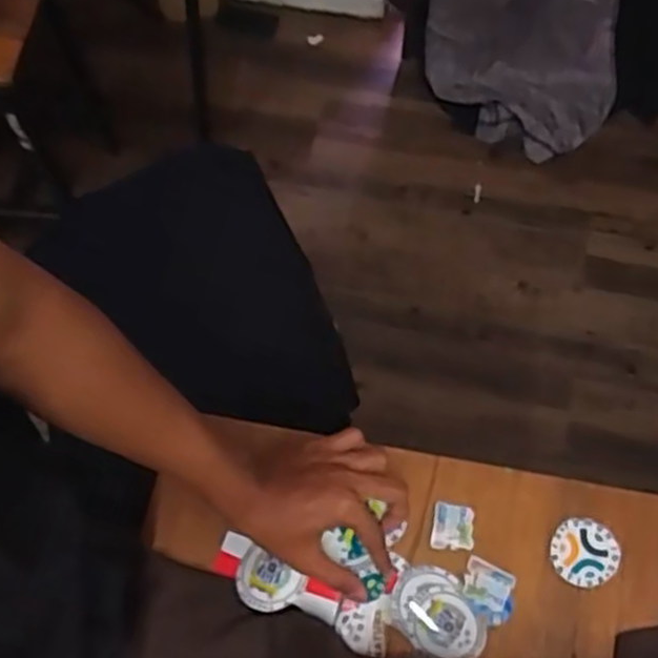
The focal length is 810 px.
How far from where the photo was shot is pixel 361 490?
64.8 cm

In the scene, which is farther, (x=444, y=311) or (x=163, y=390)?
(x=444, y=311)

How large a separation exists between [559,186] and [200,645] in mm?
1408

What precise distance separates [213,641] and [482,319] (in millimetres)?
1117

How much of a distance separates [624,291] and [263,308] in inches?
38.19

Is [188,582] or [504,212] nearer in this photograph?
[188,582]

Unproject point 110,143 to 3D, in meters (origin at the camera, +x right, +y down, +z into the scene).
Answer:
(-0.464, -0.394, 1.712)

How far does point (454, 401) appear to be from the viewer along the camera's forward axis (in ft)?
5.293

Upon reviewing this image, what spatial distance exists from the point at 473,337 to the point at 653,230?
47.6 cm

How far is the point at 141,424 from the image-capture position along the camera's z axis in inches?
21.50

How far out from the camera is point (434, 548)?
0.704 metres

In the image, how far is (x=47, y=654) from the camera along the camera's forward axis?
445 millimetres

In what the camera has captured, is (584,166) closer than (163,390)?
No

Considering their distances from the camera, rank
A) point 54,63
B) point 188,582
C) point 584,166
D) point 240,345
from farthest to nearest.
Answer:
point 584,166 → point 54,63 → point 240,345 → point 188,582

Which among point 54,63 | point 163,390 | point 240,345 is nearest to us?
point 163,390

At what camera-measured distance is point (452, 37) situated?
5.838 ft

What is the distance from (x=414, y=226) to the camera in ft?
5.734

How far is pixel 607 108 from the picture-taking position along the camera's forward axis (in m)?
1.847

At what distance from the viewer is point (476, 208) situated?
69.41 inches

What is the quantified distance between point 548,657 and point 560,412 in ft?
3.245

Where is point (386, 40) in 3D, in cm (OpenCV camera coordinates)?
(13.9, -70.1, 196.1)

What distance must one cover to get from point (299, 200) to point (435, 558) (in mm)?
1185

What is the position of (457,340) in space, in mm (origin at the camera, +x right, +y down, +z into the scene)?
(262, 22, 1647)
